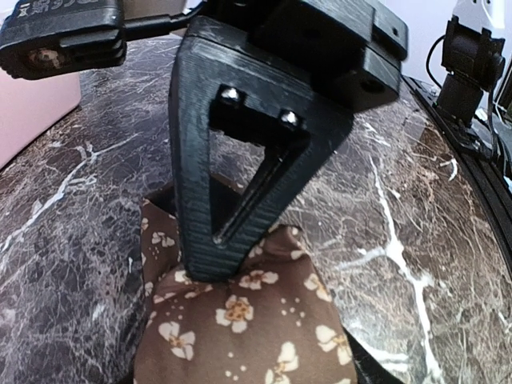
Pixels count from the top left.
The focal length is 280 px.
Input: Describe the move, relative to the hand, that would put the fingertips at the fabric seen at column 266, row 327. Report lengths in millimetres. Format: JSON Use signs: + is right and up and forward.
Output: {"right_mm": 2, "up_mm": 29, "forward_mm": -17}
